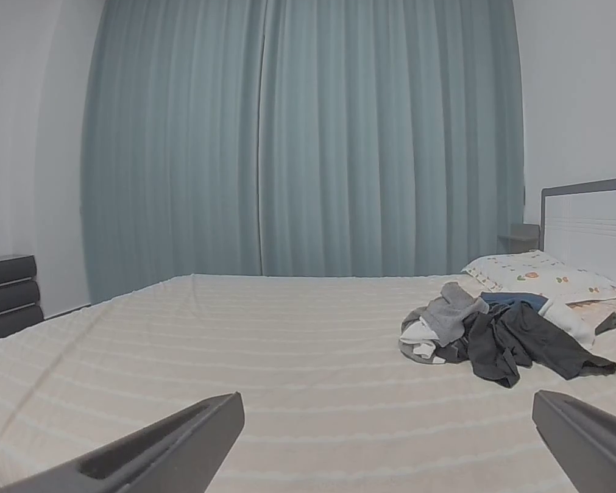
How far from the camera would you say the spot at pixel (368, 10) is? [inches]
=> 69.6 in.
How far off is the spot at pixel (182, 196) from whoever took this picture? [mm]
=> 2213 mm.
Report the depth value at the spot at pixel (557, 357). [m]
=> 0.498 m.
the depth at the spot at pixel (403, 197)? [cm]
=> 184.6 cm.
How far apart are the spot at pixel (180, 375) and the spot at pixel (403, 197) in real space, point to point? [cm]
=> 157.2 cm.
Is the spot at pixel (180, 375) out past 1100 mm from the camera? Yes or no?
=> No.
